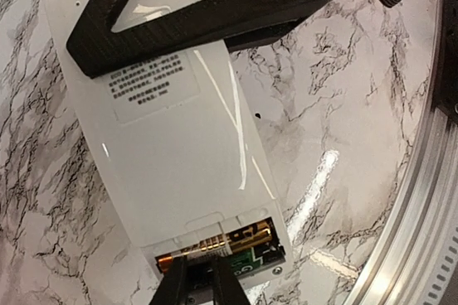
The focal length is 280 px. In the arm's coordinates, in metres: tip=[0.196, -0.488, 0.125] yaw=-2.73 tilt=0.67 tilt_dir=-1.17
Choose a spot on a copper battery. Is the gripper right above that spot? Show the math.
Copper battery: pixel (222, 245)
Where the gripper would land: (200, 269)
Error right in the picture ≈ 0.008 m
Error up in the picture ≈ 0.009 m
Picture right, in the arm's axes = (cos(yaw), sin(yaw)) = (cos(-2.73), sin(-2.73)) = (-0.916, -0.400)
Picture up, in the arm's axes = (-sin(yaw), cos(yaw)) = (0.400, -0.916)
Move = error right × picture right + error up × picture up = 0.008 × (-0.916, -0.400) + 0.009 × (0.400, -0.916) = (-0.004, -0.011) m
Goal = tip + move = (0.196, -0.488) + (-0.004, -0.011) = (0.192, -0.499) m
Distance to move = √((-0.004)² + (-0.011)²) = 0.012 m
Lined up (within 0.02 m)? 0.012 < 0.02, so yes
